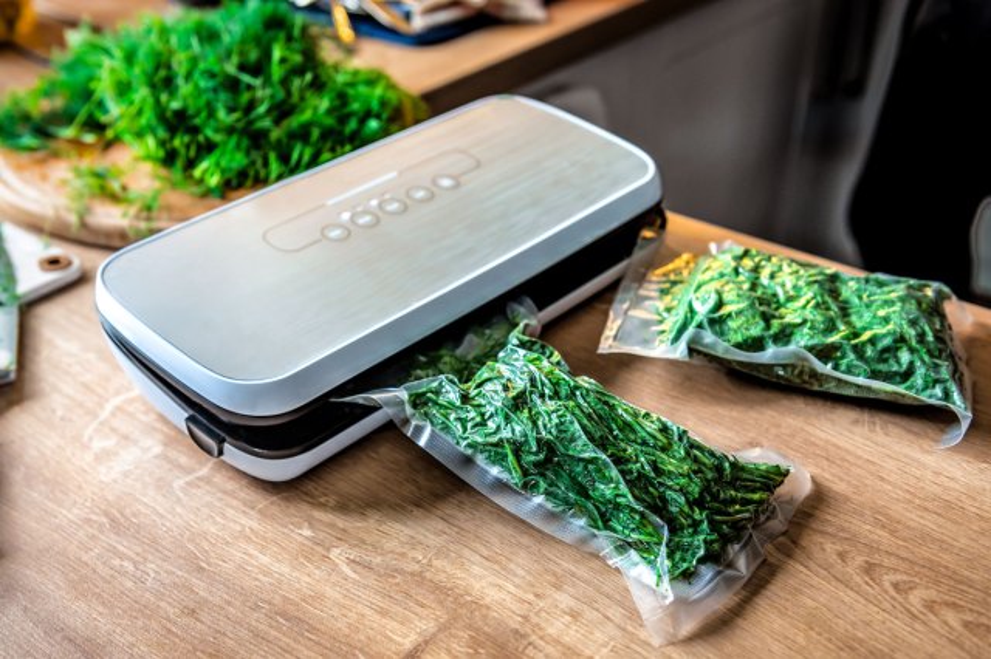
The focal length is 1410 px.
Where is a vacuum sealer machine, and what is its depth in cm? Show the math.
Position in the image: (366, 273)
Edge pixels: (129, 375), (640, 152)
Size in the image = √((640 − 129)² + (375 − 152)²) = 558 px
Physical size ≈ 31.4 cm
Distance from the camera = focal length × physical size / size in the image = 1410 × 31.4 / 558 = 79.3 cm
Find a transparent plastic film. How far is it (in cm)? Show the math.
Position in the image: (604, 477)
Edge pixels: (356, 396), (762, 557)
Size in the image = √((762 − 356)² + (557 − 396)²) = 437 px
Physical size ≈ 22.2 cm
Distance from the camera = focal length × physical size / size in the image = 1410 × 22.2 / 437 = 71.6 cm
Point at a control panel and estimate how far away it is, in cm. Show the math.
Position in the image: (373, 203)
Edge pixels: (268, 243), (477, 160)
Size in the image = √((477 − 268)² + (243 − 160)²) = 225 px
Physical size ≈ 13.5 cm
Distance from the camera = focal length × physical size / size in the image = 1410 × 13.5 / 225 = 84.6 cm
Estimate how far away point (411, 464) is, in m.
0.77
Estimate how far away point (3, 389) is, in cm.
83.6
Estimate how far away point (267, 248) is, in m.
0.80
